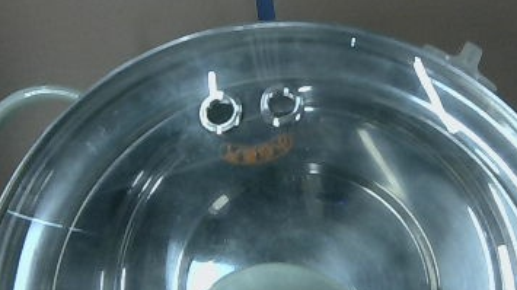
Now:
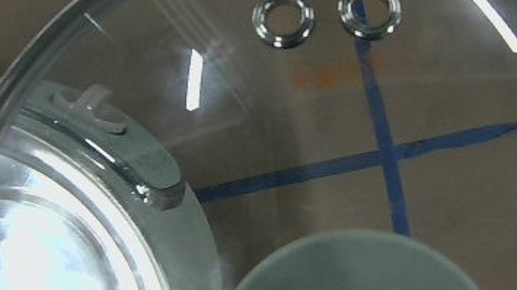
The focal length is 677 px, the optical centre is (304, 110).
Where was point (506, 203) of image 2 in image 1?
out of view
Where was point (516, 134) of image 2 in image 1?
out of view
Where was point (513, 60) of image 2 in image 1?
out of view
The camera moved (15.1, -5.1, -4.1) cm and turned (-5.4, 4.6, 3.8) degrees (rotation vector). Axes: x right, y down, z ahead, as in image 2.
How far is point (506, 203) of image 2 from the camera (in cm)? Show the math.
Match in image 1: out of view, so can't triangulate
Depth by eye ~ 43.5 cm
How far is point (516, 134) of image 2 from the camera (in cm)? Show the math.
Match in image 1: out of view, so can't triangulate
Depth by eye ~ 43.4 cm
